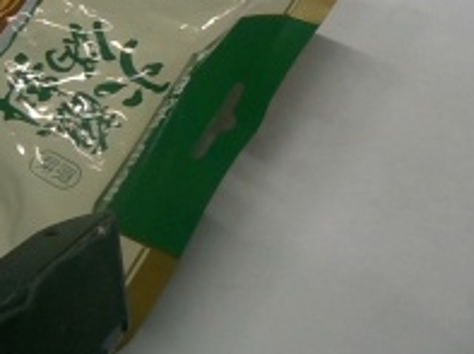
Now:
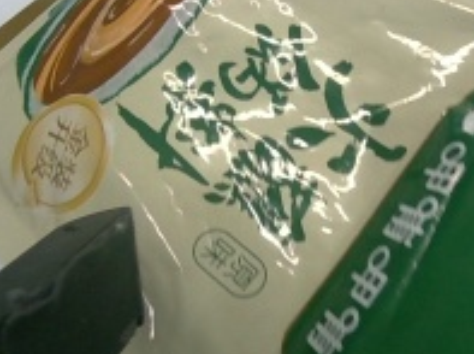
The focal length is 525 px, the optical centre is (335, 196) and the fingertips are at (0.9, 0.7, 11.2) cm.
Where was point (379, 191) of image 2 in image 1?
[152, 110]
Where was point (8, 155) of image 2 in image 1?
out of view
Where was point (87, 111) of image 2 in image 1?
out of view
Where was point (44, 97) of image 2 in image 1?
out of view
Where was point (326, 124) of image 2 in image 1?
[121, 80]
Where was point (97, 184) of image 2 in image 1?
out of view
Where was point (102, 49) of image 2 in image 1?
out of view
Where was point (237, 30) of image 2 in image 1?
[56, 28]
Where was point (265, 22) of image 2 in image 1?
[77, 22]
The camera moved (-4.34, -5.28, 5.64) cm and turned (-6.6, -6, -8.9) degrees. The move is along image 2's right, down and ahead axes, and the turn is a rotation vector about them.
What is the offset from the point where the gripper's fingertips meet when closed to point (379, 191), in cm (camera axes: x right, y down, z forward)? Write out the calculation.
Match in image 1: (152, 110)
Lens distortion: small
With the camera's turn undone = (152, 110) rotated by (6.6, 6, 8.9) degrees = (227, 27)
Shift in y = 27 - 191 = -164 px
Pixels from centre = 27 - 196 = -169 px
Depth = (focal length * move down - pixels from centre * move ahead) / shift = (525 * (-5.28) - (-169) * 5.64) / (-164) = (-2772 - (-953.16)) / (-164) = -1818.84 / (-164) = 11.1 cm
Right of the camera = (x - centre x) * depth / focal length = (379 - 335) * 11.1 / 525 = 0.9 cm
Down from the camera = (y - centre y) * depth / focal length = (191 - 196) * 11.1 / 525 = -0.1 cm
Offset = (right, down, depth) - fingertips = (0.9, -0.1, 11.1) - (0.9, 0.7, 11.2) = (0.0, -0.8, -0.1) cm
Between the fingers? yes
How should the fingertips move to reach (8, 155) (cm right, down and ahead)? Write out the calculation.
Match in image 1: out of view, so can't triangulate
Estimated depth ≈ 13.1 cm
Right of the camera = (x - centre x) * depth / focal length = (8 - 335) * 13.1 / 525 = -8.2 cm
Down from the camera = (y - centre y) * depth / focal length = (155 - 196) * 13.1 / 525 = -1.0 cm
Offset = (right, down, depth) - fingertips = (-8.2, -1.0, 13.1) - (0.9, 0.7, 11.2) = (-9.1, -1.7, 1.9) cm
Between the fingers? no
